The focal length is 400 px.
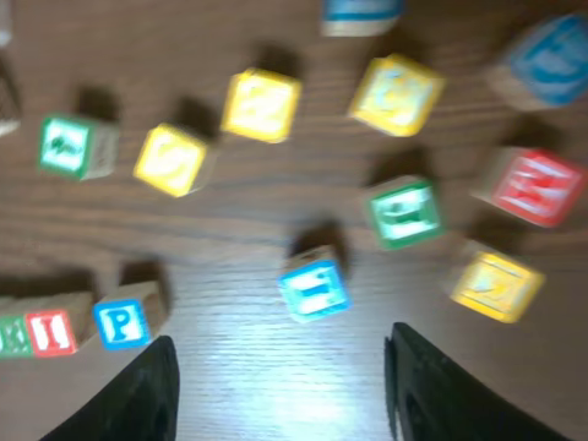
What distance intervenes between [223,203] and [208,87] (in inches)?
2.75

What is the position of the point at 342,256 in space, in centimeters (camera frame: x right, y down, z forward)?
(2.9, 2.2, 24.6)

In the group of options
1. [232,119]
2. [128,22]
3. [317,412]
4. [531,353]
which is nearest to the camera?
[232,119]

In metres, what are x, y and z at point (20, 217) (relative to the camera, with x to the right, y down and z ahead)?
(-0.186, -0.002, 0.258)

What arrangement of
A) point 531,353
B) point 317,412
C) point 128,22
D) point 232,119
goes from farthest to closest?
point 317,412, point 531,353, point 128,22, point 232,119

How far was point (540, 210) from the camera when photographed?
0.659 feet

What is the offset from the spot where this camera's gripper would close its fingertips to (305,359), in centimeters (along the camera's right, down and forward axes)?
(1.3, 5.7, 16.7)

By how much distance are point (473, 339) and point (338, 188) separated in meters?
0.125

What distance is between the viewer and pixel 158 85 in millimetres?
233

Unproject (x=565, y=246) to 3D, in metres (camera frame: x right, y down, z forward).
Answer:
(0.154, 0.015, 0.234)

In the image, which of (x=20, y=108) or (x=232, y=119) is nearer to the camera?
(x=232, y=119)

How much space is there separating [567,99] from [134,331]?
0.845 ft

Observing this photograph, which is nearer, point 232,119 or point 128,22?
point 232,119

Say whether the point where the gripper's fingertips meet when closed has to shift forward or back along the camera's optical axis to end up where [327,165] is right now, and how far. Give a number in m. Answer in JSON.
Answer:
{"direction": "forward", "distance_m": 0.140}

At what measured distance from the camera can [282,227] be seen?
0.245 meters

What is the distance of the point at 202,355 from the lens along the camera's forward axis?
0.268 m

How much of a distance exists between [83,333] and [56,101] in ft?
0.492

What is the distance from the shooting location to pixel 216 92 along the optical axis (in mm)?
231

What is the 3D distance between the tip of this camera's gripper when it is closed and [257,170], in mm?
159

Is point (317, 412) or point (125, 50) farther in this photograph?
point (317, 412)

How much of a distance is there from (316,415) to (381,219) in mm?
149

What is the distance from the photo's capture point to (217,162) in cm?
24.0

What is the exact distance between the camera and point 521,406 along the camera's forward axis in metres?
0.256

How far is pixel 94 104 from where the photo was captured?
0.782ft

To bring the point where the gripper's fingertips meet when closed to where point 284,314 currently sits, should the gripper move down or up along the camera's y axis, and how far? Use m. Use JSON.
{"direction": "down", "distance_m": 0.026}

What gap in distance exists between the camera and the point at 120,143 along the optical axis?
242 mm

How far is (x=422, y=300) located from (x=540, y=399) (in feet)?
0.321
